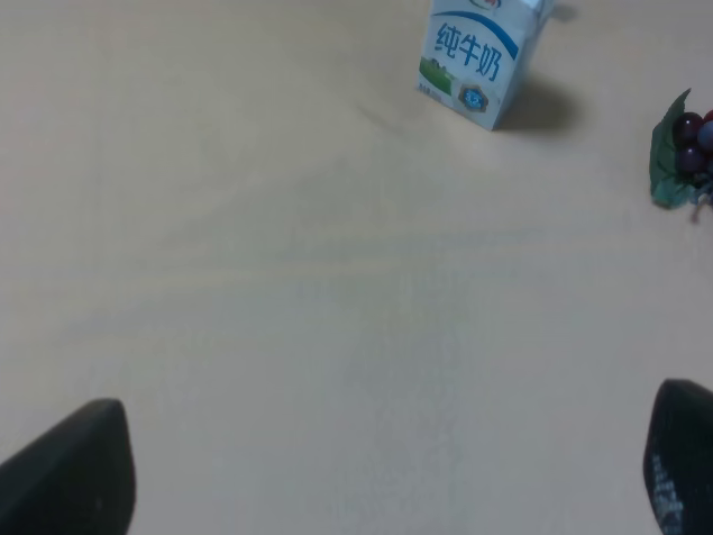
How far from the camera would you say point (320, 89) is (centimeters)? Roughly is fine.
49 centimeters
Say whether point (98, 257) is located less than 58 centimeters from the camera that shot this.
yes
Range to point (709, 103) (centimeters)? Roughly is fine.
50 centimeters
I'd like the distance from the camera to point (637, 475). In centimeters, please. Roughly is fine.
38 centimeters
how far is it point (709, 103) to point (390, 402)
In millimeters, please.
324 millimeters
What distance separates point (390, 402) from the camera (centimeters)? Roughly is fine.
39 centimeters
